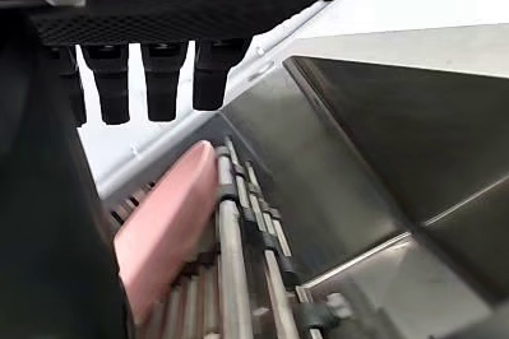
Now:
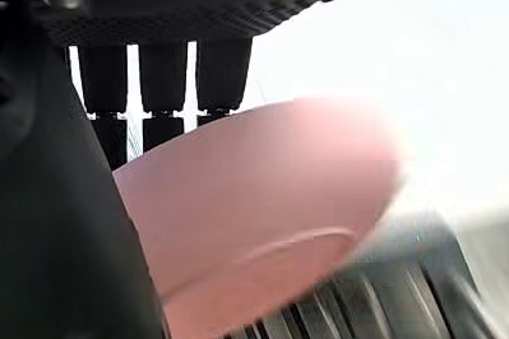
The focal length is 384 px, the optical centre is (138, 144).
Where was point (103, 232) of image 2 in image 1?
on the gripper
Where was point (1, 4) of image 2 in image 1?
on the gripper
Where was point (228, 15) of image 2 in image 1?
on the gripper
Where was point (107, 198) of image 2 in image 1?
on the gripper
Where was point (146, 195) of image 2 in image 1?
hidden
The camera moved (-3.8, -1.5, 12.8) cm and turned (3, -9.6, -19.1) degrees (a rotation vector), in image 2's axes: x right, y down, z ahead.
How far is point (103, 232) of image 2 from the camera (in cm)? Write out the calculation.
In image 1: it moves with the camera, so can't triangulate
Estimated depth ≈ 6.0 cm
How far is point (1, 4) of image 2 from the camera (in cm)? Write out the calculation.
In image 1: it moves with the camera, so can't triangulate
Estimated depth ≈ 5.2 cm
